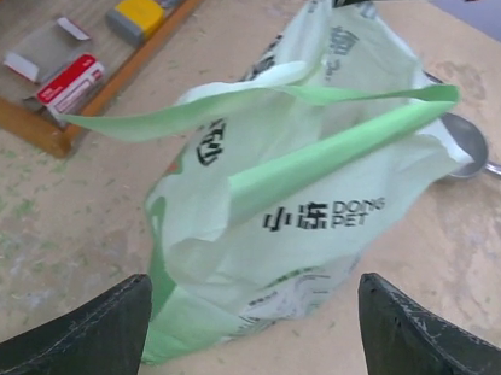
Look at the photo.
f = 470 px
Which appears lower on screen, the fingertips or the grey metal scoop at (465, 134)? the fingertips
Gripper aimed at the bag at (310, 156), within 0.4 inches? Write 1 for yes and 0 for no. 0
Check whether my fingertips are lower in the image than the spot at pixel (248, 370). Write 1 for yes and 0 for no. 0
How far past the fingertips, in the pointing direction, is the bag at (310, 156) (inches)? 2
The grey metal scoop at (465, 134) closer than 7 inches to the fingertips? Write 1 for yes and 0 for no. 0
